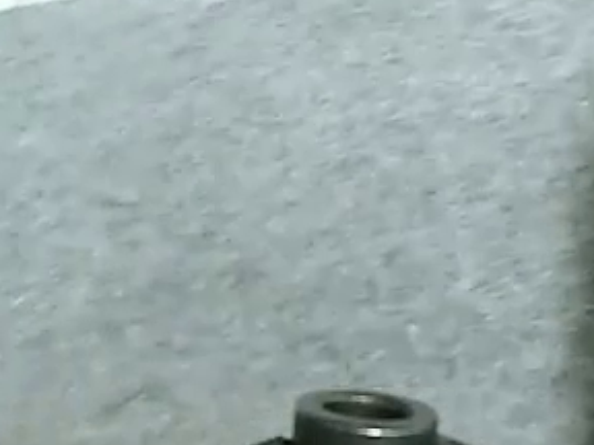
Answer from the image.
[request] Estimate the camera's range to point <203, 425>. Tell me briefly.
[reply] By my estimate, point <203, 425> is 245 millimeters from the camera.
[request] camera to point <262, 13> distance pls
Tell me briefly.
[reply] The picture puts point <262, 13> at a depth of 407 millimeters.
[request] Range to point <450, 343>? Use a full sentence.
[reply] The distance from the camera to point <450, 343> comes out to 244 millimeters.
[request] Depth of point <316, 328> from the viewer? Tell me briefly.
[reply] Point <316, 328> is at a depth of 261 millimeters.
